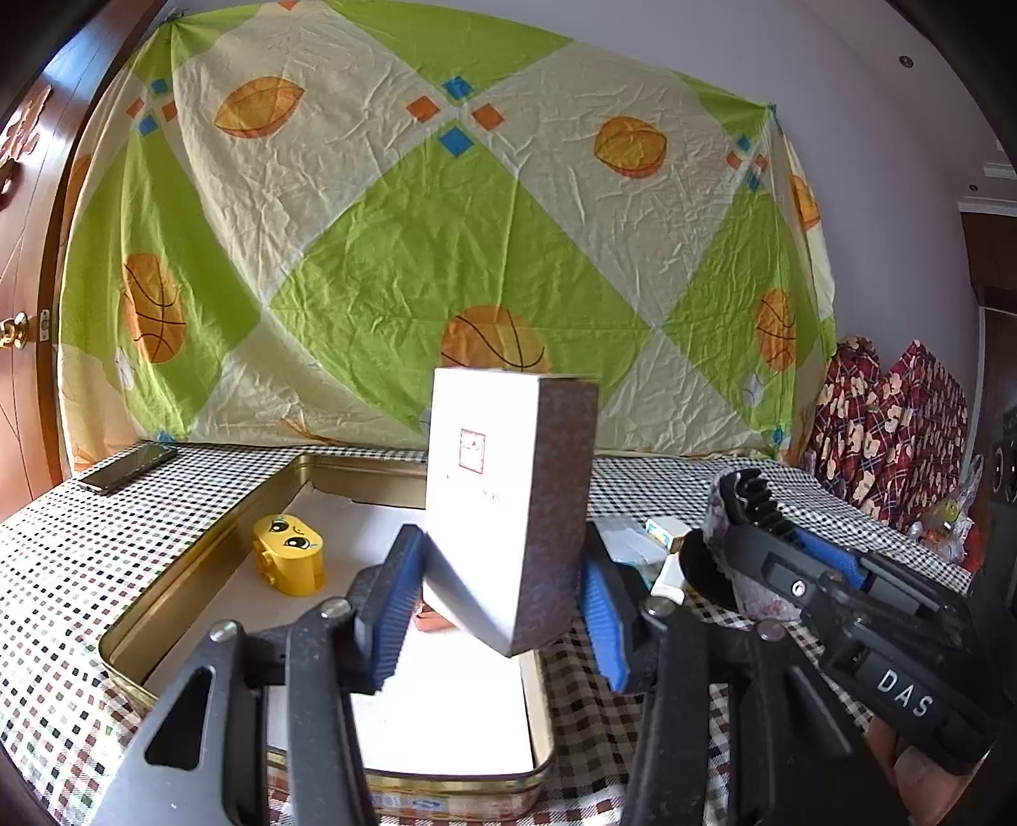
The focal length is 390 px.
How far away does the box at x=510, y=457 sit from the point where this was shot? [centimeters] The box at x=510, y=457 sits about 8.8 centimeters away.
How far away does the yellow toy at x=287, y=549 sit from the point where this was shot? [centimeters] The yellow toy at x=287, y=549 sits about 21.3 centimeters away.
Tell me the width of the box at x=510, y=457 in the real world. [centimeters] About 4.5 centimeters across.
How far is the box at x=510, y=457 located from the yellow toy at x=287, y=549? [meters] roughly 0.197 meters
